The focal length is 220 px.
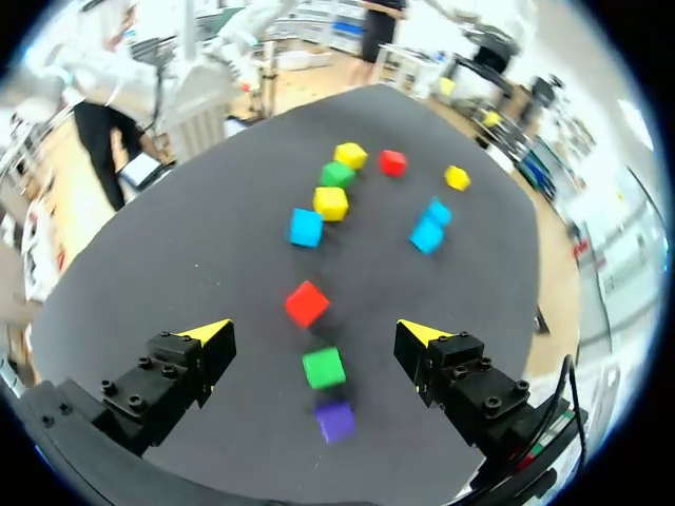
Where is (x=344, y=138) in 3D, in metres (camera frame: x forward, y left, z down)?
(0.370, -0.036, -0.195)

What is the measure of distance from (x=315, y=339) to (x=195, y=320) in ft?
0.417

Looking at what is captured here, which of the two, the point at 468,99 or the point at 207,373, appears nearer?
the point at 207,373

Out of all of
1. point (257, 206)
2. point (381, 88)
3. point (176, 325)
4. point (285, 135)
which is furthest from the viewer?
point (381, 88)

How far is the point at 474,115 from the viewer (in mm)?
2494

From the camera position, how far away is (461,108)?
2.594 metres

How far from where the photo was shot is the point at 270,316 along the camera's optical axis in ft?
0.700

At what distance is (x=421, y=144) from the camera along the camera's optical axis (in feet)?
1.357

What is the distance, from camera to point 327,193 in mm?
262

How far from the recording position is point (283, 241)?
255 millimetres

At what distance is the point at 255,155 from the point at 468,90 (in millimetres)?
3868

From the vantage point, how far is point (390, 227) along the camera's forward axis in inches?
11.45

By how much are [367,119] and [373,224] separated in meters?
0.282

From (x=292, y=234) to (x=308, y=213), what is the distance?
2.9 centimetres

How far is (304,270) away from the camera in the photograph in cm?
24.3

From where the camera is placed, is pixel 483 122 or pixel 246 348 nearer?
pixel 246 348

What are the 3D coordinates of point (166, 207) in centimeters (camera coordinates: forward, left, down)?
(25.0, 21.9, -5.4)

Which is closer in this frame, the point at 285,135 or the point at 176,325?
the point at 176,325

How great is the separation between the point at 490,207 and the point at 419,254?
25.9 centimetres

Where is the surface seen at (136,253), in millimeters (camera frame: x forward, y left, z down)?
(212, 241, 9)

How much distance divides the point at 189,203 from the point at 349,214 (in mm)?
218

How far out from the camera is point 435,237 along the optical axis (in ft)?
0.872

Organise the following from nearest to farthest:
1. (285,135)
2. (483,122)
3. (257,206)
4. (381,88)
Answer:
(257,206), (285,135), (381,88), (483,122)
